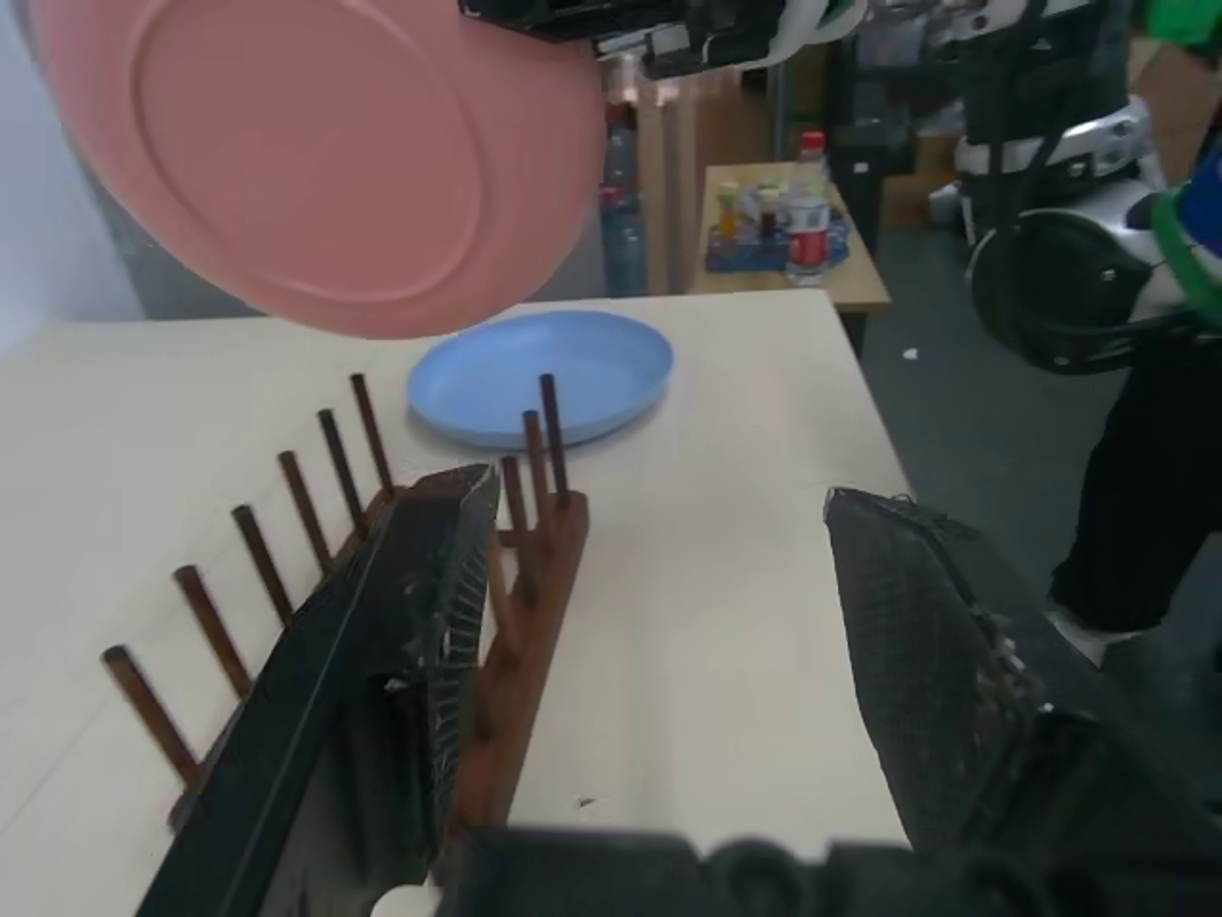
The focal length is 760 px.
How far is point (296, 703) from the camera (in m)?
0.060
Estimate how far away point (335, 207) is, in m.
0.225
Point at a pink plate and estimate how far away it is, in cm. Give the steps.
Position in the image: (371, 167)
Endpoints: (94, 169), (600, 169)
Apparent size = 600 − 94 = 506 px
Physical size ≈ 15.0 cm
Distance = focal length × physical size / apparent size = 760 × 15.0 / 506 = 22.5 cm
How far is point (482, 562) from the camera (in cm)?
8.4
